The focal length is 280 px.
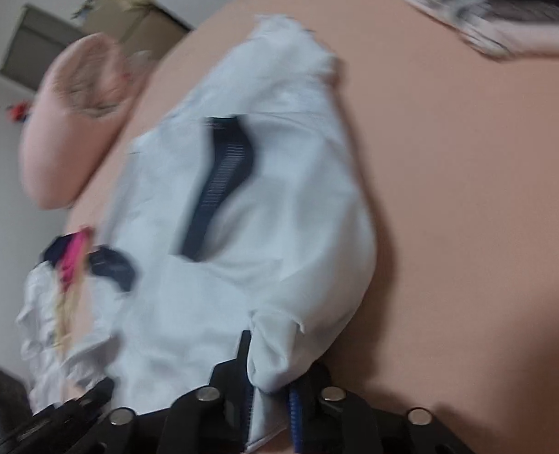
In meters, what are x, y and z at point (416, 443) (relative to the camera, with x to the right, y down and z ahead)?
(0.036, 0.054, 0.050)

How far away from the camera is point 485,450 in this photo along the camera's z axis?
0.188 ft

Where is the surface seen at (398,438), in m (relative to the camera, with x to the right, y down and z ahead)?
(0.034, 0.057, 0.058)

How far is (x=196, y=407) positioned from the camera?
64 millimetres

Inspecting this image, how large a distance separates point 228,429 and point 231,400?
0.010 meters

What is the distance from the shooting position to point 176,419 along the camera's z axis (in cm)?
5.8

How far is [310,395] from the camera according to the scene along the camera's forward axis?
0.243 feet

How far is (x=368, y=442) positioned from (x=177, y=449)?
0.047 meters

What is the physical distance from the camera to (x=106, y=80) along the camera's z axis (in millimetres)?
736

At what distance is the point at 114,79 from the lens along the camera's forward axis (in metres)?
0.748

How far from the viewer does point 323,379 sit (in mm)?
84

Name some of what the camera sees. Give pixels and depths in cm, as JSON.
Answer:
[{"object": "rolled pink blanket", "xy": [74, 115], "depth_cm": 67.7}]

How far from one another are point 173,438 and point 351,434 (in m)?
0.045

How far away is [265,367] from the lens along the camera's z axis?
8.4 cm
